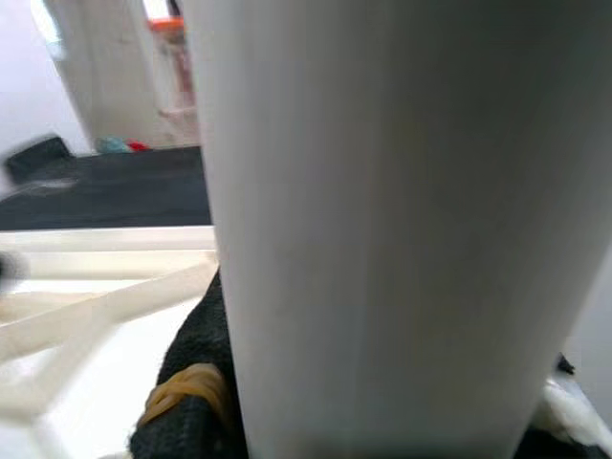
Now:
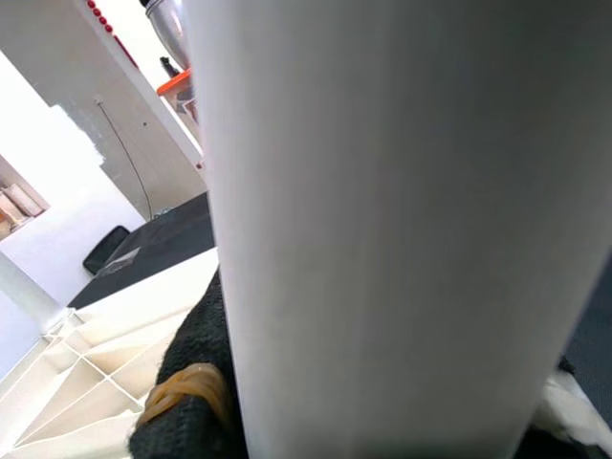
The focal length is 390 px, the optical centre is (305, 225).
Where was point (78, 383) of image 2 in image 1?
out of view
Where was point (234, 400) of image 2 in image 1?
on the gripper
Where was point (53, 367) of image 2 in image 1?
out of view
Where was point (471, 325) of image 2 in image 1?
out of view
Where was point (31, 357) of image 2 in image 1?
out of view
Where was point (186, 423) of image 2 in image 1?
on the gripper
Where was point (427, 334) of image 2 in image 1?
out of view
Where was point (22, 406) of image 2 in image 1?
out of view
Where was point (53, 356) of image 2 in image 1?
out of view
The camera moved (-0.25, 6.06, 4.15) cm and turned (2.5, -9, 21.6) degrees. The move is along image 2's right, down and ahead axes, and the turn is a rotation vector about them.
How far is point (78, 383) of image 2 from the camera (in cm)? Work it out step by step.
In image 1: out of view, so can't triangulate
Estimated depth ≈ 39.0 cm
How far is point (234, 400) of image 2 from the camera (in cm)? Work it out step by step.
In image 1: it moves with the camera, so can't triangulate
Estimated depth ≈ 6.9 cm
